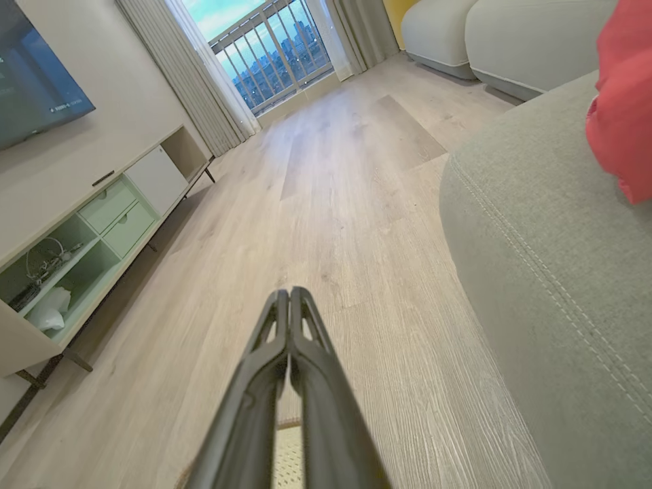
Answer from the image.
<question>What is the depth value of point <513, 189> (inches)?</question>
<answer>It's roughly 13.2 in from the lens.</answer>
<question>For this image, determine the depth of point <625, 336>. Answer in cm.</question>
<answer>Point <625, 336> sits about 20.2 cm away.</answer>
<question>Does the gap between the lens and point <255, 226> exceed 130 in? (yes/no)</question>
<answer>No</answer>
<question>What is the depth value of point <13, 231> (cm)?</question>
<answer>The camera is 136.2 cm from point <13, 231>.</answer>
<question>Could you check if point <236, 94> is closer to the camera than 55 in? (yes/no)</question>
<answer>No</answer>
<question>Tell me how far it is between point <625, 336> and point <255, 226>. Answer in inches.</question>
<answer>About 56.4 in.</answer>
